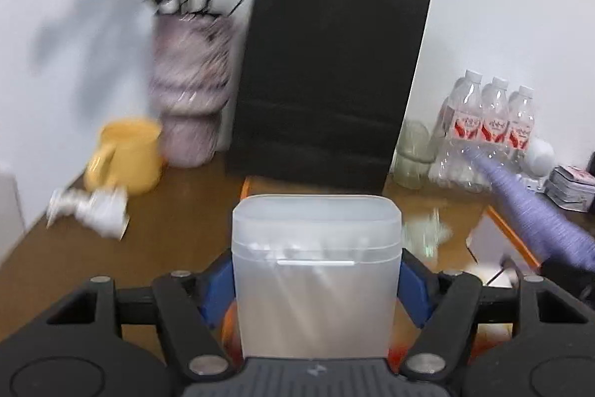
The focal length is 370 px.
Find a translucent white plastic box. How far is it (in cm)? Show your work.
Location: (315, 270)
Opposite edges: (234, 276), (398, 276)
Size in the image = 398 - 234 = 164 px
Physical size ≈ 6.0 cm
Distance from the camera = focal length * physical size / size in the image = 370 * 6.0 / 164 = 13.5 cm
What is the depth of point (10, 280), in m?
0.280
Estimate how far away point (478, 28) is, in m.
0.616
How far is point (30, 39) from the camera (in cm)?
57.1
